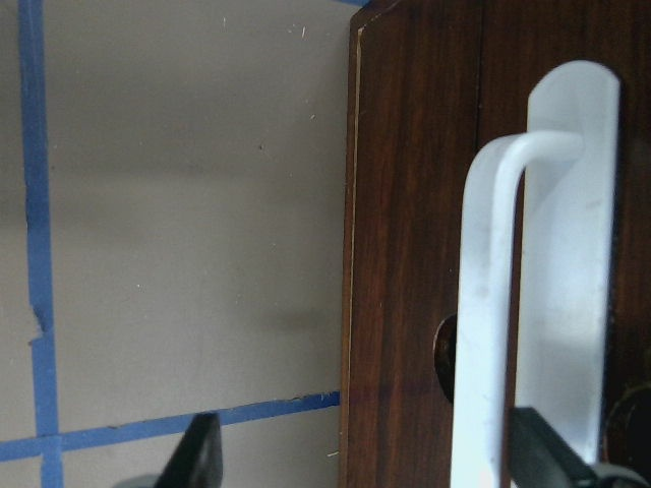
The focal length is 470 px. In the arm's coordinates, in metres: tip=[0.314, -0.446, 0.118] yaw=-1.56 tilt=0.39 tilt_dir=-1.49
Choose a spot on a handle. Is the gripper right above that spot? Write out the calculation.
Handle: at (566, 147)
Going straight down, the gripper lands at: (268, 332)
Error right in the image: about 0.040 m
Error up in the image: about 0.087 m
Image right, in the arm's axes = (cos(yaw), sin(yaw)) = (cos(-1.56), sin(-1.56)) = (0.011, -1.000)
Image up, in the arm's axes = (-sin(yaw), cos(yaw)) = (1.000, 0.011)
Move = error right * image right + error up * image up = 0.040 * (0.011, -1.000) + 0.087 * (1.000, 0.011) = (0.087, -0.039) m
Goal = tip + move = (0.314, -0.446) + (0.087, -0.039) = (0.401, -0.485) m
Length of the move = sqrt(0.087^2 + (-0.039)^2) = 0.095 m
Lined up (within 0.02 m)? 0.095 >= 0.02, so no
